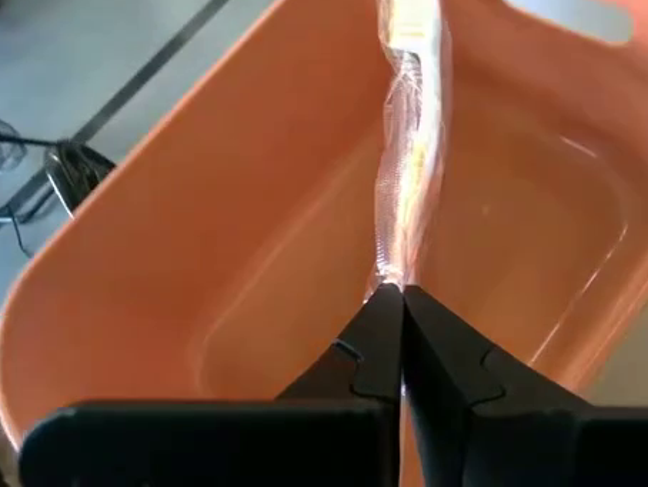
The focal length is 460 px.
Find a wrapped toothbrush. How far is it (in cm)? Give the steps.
Position in the image: (413, 116)
Edges: (384, 129), (446, 129)
Span in the image = 446 - 384 = 62 px
Real span ≈ 1.9 cm
Distance from the camera = focal length · real span / span in the image = 460 · 1.9 / 62 = 14.1 cm
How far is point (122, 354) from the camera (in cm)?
15.3
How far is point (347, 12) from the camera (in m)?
0.169
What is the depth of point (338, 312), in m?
0.184
